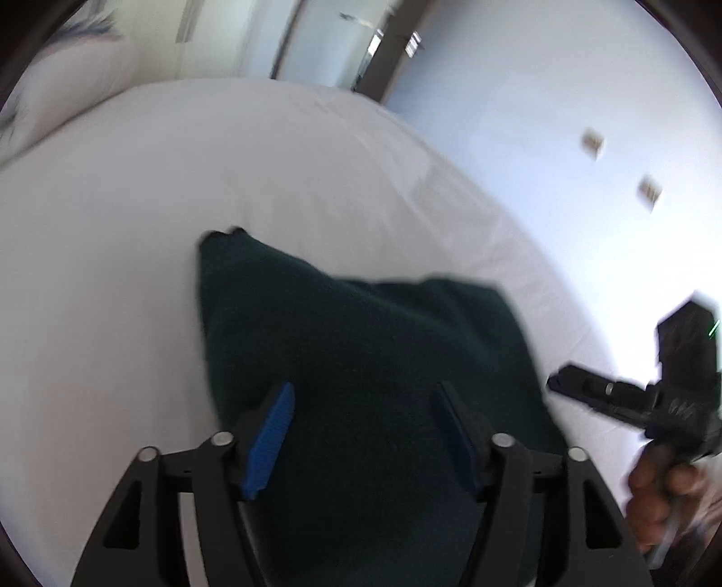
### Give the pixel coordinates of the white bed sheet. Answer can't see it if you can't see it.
<136, 226>

